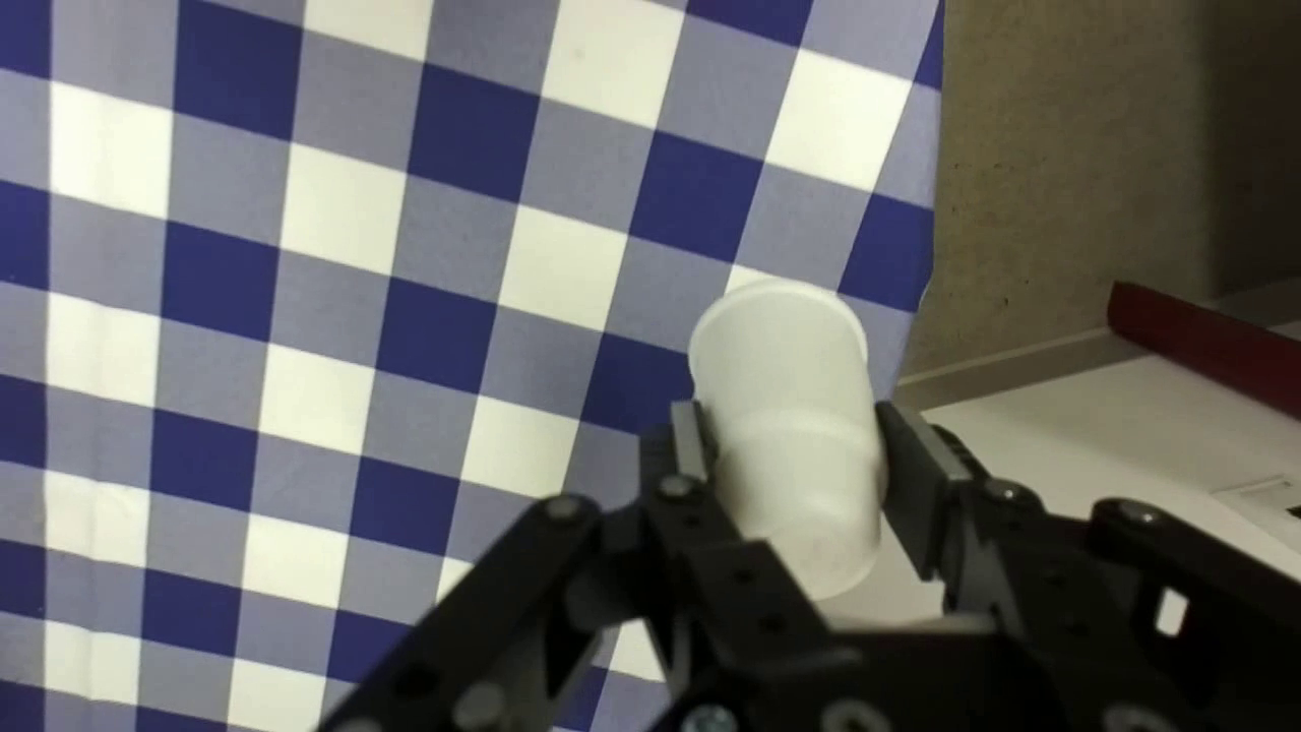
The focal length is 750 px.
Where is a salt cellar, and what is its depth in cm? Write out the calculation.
Location: (793, 391)
Opposite edges: (714, 451), (877, 424)
Size in the image = sqrt((877 - 714)**2 + (451 - 424)**2) = 165 px
True size ~ 3.4 cm
Distance from the camera = focal length * true size / size in the image = 750 * 3.4 / 165 = 15.5 cm
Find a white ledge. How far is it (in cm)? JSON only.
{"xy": [1077, 437], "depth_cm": 87.5}
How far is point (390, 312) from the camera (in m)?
0.298
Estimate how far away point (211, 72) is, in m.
0.269
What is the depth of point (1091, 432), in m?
0.883
